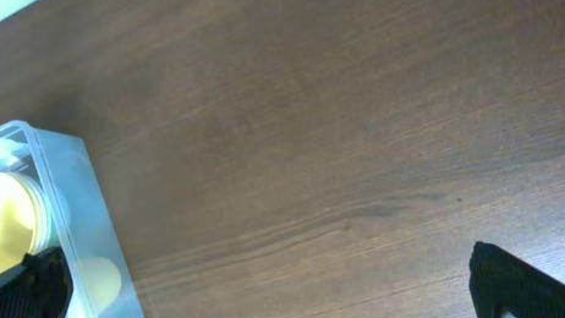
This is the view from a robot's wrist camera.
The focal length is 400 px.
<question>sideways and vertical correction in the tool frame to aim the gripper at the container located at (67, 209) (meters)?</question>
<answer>0.204 to the left, 0.183 down</answer>
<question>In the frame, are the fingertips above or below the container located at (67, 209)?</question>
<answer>Below.</answer>
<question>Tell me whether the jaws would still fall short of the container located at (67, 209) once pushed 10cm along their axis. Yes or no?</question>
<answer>Yes.</answer>
